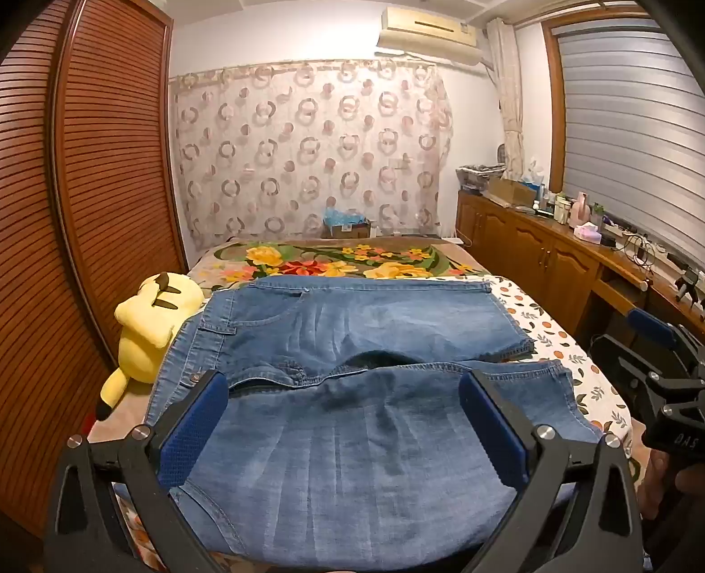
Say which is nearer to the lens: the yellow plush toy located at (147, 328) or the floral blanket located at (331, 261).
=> yellow plush toy
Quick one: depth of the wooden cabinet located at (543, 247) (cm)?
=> 131.4
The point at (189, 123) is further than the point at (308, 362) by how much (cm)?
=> 132.6
